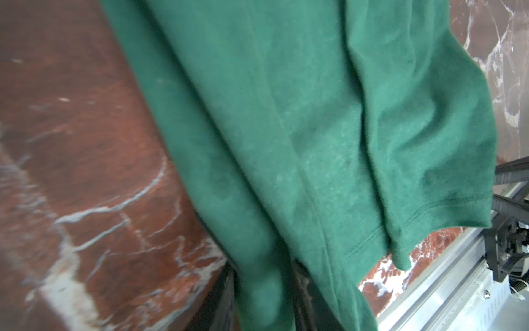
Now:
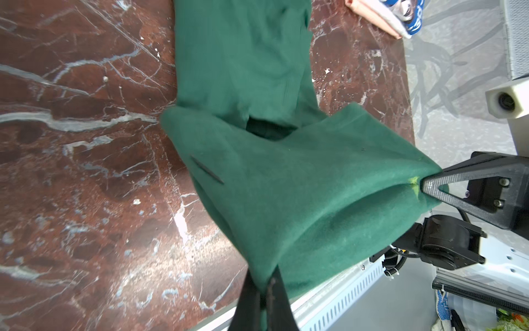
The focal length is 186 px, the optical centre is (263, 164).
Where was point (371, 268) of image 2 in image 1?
[494, 292]
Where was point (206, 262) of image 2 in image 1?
out of view
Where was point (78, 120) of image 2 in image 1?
out of view
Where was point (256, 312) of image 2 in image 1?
on the gripper
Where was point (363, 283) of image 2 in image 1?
[483, 320]
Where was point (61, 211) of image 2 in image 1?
out of view
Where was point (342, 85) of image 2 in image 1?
out of view
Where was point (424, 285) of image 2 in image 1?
out of view
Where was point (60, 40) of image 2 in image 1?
out of view
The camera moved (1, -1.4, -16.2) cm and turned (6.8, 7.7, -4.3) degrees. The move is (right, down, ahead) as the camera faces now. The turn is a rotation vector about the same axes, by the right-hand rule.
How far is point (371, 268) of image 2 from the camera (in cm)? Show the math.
Match in image 1: (494, 292)
Lens distortion: small, but non-square pixels can throw off triangulation
Depth by eye ≈ 42.1 cm
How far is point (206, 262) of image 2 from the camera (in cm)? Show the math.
Match in image 1: out of view, so can't triangulate
Depth by eye ≈ 23.0 cm
